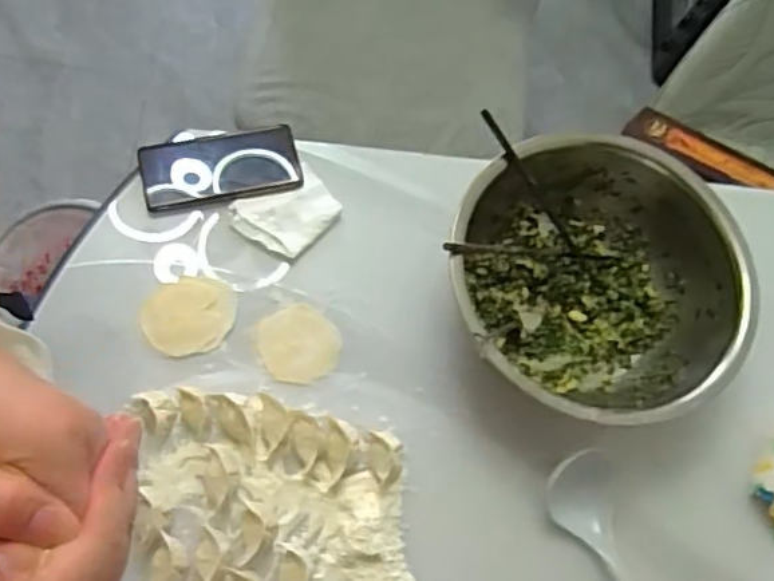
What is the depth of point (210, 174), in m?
0.760
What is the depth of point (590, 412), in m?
0.639
